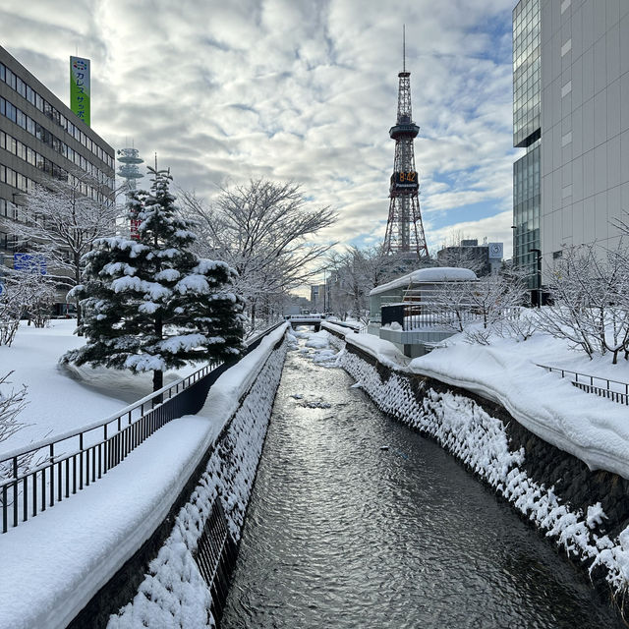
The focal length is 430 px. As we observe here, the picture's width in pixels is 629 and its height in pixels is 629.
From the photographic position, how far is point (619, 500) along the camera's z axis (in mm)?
6137

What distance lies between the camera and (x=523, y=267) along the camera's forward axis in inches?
1750

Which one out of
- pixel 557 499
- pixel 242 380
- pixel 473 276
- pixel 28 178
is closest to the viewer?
pixel 557 499

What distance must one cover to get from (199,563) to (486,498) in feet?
21.6

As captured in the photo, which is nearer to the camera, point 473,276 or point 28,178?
point 473,276

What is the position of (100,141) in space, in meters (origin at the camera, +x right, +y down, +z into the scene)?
(-30.28, -24.57, 61.28)

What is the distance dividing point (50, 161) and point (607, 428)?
56908mm

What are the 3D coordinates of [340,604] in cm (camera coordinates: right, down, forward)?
(38, 427, 636)

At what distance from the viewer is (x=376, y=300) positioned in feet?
88.3

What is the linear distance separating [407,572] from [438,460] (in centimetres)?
549

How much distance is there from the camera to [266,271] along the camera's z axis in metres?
21.4

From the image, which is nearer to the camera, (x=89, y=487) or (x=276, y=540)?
(x=89, y=487)

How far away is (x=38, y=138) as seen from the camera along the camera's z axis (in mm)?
46031

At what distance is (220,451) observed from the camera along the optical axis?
903cm

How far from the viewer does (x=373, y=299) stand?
27.6 metres

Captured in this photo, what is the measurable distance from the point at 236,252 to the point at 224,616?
1747 centimetres

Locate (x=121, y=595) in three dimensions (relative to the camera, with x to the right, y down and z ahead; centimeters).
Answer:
(-185, 268, 414)

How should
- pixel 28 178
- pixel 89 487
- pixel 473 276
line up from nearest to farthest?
pixel 89 487 → pixel 473 276 → pixel 28 178

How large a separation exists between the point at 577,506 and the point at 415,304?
1063cm

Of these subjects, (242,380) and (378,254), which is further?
(378,254)

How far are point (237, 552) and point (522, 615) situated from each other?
4540 mm

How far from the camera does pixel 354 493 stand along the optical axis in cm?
1013

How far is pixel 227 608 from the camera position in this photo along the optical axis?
20.4 feet
